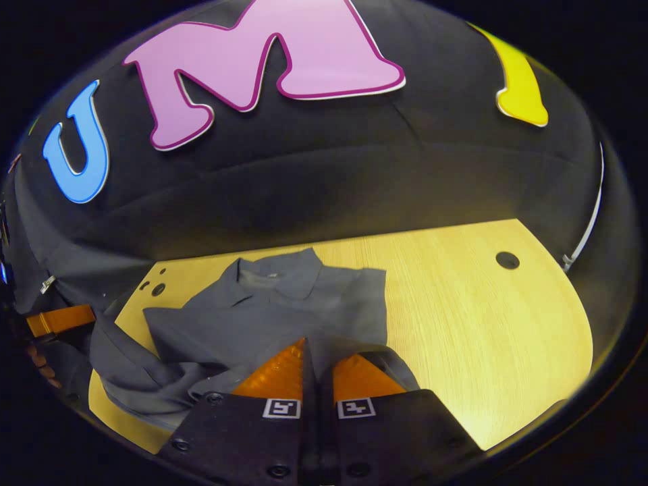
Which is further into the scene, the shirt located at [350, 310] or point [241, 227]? Point [241, 227] is the more distant one.
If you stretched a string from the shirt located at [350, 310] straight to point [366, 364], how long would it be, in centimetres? Estimated: 21.1 cm.
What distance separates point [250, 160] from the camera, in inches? The depth is 11.0 in.
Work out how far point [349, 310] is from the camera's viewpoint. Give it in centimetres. Estimated at 31.0 cm.
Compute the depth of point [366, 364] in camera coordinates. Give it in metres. It's about 0.103 m away.
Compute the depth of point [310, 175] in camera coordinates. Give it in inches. About 12.4 in from the camera.
